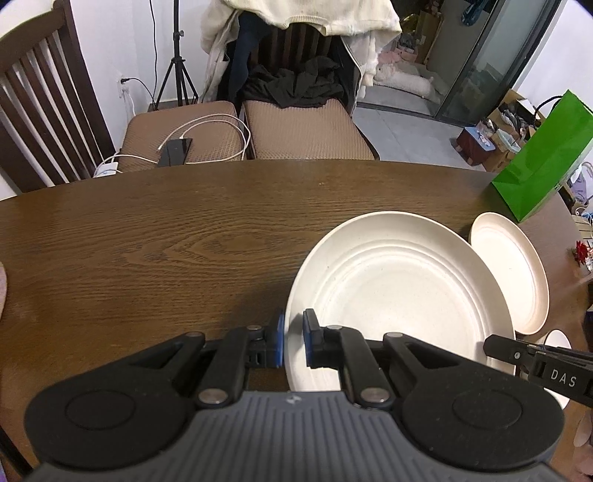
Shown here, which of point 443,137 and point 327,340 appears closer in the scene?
point 327,340

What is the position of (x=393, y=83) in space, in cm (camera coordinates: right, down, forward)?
(94.0, -156.9, 221.1)

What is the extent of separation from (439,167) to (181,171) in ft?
1.380

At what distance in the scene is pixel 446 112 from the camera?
2121 millimetres

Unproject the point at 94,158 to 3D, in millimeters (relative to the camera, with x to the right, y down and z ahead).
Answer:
(-602, -266, 637)

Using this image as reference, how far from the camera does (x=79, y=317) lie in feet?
0.705

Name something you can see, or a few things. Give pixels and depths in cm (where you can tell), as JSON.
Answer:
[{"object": "white cable", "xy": [216, 115]}, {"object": "large cream plate", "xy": [400, 296], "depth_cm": 20.6}, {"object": "wooden table", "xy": [166, 241], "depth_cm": 27.6}]

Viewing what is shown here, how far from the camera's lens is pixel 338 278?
0.648ft

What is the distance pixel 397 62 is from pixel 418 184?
315.2 centimetres

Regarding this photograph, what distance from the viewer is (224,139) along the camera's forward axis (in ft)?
2.441

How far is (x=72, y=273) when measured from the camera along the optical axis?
233mm

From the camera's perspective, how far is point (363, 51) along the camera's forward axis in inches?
33.37

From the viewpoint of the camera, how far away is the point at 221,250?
28.4 cm

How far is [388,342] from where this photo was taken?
0.299 feet

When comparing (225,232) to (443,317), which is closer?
(443,317)

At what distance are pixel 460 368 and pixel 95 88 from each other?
1.154 metres

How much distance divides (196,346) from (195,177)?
28.7cm

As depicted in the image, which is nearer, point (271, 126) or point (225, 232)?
point (225, 232)
